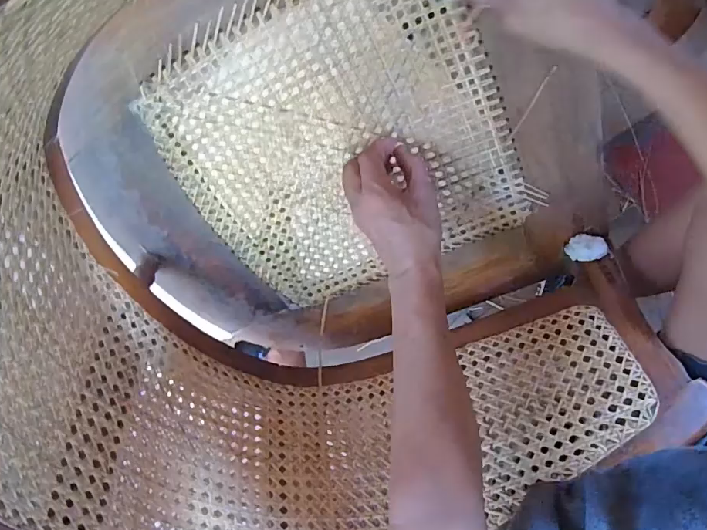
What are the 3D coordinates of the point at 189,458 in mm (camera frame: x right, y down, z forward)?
(-168, 185, 421)

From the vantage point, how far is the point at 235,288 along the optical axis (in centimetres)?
57.7

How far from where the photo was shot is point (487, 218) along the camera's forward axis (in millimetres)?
532

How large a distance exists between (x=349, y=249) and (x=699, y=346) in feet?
1.365

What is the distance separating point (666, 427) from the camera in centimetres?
36.8

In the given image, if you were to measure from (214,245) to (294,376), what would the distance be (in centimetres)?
18.9

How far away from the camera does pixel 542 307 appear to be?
53.6 centimetres

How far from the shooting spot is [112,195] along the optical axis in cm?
47.9

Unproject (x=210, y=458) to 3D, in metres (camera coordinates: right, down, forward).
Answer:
(-0.151, 0.192, 0.442)

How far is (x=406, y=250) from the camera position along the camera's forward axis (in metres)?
0.419

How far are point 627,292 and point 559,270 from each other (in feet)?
0.355

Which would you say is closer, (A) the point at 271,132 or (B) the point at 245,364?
(A) the point at 271,132

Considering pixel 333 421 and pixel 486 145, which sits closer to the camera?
pixel 486 145

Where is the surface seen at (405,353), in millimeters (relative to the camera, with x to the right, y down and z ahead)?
(45, 77, 403)

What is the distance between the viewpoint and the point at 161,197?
0.486 m

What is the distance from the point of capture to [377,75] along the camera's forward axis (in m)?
0.415

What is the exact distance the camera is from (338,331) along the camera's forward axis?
0.637 meters

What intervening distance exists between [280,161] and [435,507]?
348 millimetres

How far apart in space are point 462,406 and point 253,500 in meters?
0.242

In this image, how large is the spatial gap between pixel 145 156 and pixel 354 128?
215 mm
